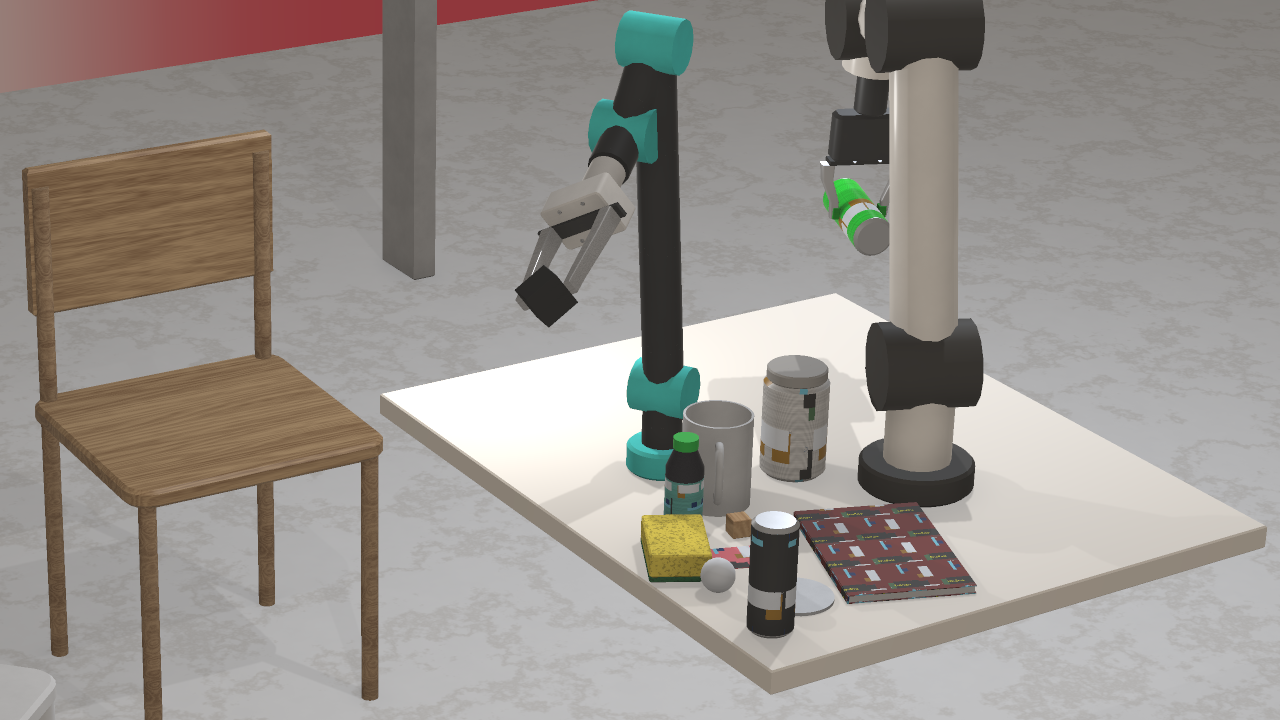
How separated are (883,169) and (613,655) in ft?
8.49

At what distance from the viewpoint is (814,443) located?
12.763ft

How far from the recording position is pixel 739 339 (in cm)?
432.6

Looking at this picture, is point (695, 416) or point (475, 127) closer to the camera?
point (695, 416)

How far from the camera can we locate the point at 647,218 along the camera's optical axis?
3753 millimetres

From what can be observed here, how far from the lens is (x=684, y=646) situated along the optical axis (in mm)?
5413

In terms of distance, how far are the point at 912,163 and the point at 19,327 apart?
3.26 meters

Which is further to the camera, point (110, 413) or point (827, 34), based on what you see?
point (110, 413)

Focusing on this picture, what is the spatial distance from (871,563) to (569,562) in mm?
2048

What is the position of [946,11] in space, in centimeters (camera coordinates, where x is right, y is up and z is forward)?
(35.7, 40.6, 373.9)

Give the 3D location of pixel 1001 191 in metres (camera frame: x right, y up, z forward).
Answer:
(0.855, 0.398, 7.579)

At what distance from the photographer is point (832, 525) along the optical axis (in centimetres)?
377.6

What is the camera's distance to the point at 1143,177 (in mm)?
7704

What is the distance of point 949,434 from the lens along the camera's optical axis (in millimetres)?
3866

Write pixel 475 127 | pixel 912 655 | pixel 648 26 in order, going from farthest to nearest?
pixel 475 127, pixel 912 655, pixel 648 26

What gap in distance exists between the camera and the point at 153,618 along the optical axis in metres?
4.92

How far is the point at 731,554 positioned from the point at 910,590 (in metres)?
0.22
